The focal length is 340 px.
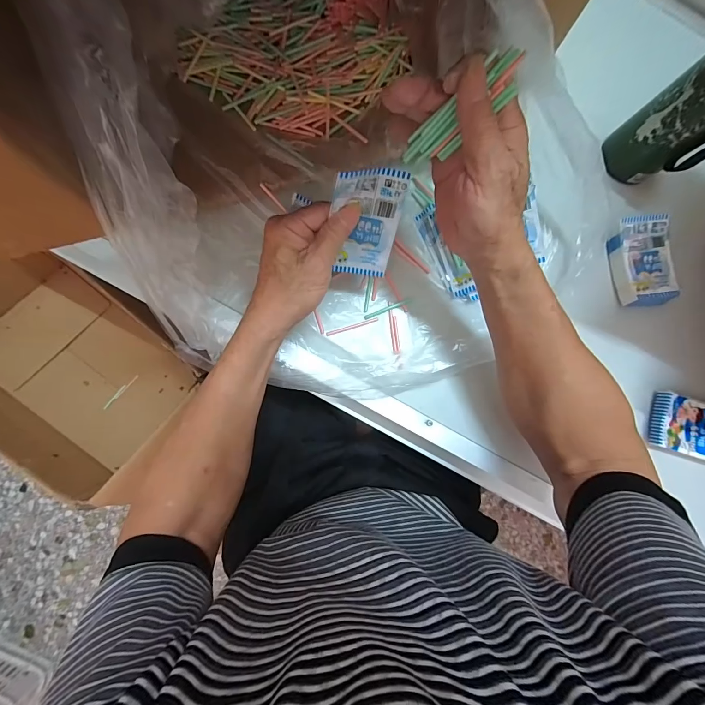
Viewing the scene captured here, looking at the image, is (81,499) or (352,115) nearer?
(352,115)

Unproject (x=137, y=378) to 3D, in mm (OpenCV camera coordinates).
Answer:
(-465, 55, 726)

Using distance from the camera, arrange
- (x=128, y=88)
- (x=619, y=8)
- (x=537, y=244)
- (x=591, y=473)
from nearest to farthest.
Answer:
(x=128, y=88) < (x=591, y=473) < (x=537, y=244) < (x=619, y=8)

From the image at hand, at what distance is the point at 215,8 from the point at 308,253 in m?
0.22

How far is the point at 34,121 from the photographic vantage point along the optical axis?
244 mm

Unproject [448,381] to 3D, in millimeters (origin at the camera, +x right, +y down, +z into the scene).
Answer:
(114, 34, 399)

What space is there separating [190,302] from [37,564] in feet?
3.56

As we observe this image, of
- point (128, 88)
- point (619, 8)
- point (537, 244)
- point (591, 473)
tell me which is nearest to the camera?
point (128, 88)

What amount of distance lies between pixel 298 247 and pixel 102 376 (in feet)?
2.16

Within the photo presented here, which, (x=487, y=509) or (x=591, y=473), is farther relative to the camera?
(x=487, y=509)

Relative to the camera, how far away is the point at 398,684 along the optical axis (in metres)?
0.17

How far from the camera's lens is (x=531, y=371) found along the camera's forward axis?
298 millimetres

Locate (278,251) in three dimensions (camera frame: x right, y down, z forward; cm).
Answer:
(-6.2, -8.4, 28.2)

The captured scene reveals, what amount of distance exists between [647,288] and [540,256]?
0.17 metres

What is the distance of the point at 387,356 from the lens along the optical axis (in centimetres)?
39.6

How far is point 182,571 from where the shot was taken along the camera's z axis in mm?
256

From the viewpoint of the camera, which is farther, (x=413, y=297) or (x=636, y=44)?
(x=636, y=44)

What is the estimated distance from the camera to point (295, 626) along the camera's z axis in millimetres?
229

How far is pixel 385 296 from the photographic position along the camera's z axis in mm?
406

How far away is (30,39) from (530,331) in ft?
1.42

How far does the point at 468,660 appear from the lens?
0.622 ft

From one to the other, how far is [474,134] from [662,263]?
0.38 meters

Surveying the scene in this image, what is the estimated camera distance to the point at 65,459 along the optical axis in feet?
2.01
